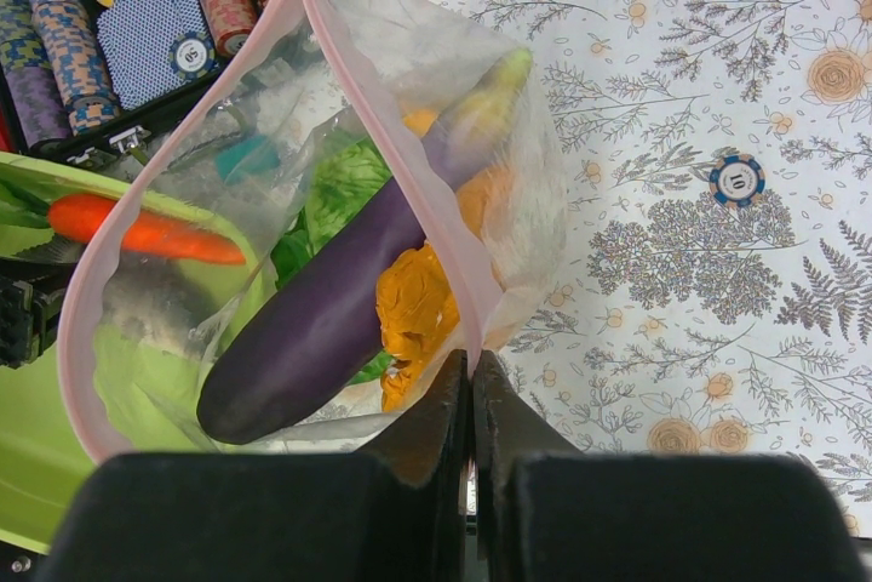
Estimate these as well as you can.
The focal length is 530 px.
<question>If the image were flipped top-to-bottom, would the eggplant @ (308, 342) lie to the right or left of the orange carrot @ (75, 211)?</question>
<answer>Right.</answer>
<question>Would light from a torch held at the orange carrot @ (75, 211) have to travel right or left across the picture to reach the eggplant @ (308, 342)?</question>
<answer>Right.</answer>
